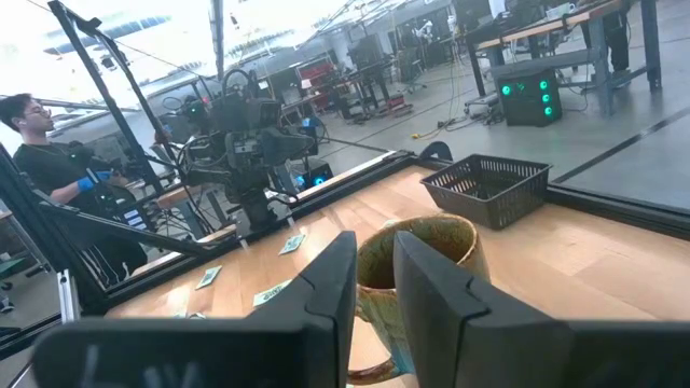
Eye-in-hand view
left or right the mug @ x=444, y=231 = Right.
end effector to the mug @ x=444, y=231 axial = 0.166 meters.
